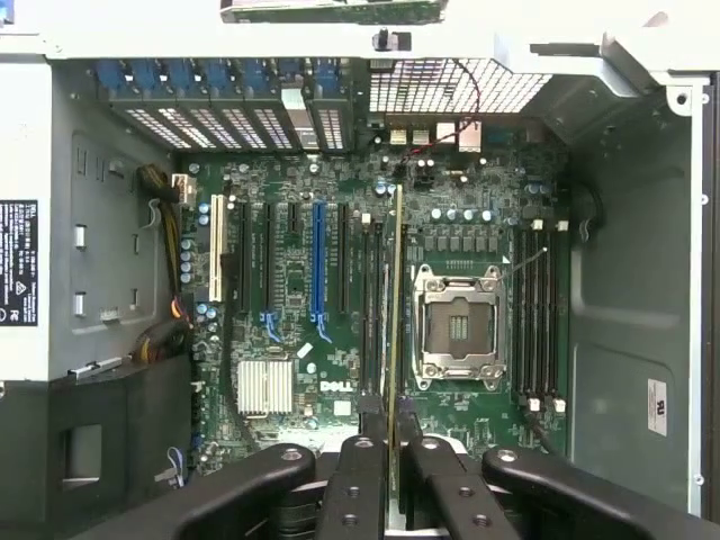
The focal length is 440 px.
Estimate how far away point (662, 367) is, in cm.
25.4
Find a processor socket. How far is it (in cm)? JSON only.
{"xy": [458, 312], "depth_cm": 36.3}
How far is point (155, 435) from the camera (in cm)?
28.4
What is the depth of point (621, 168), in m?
0.296
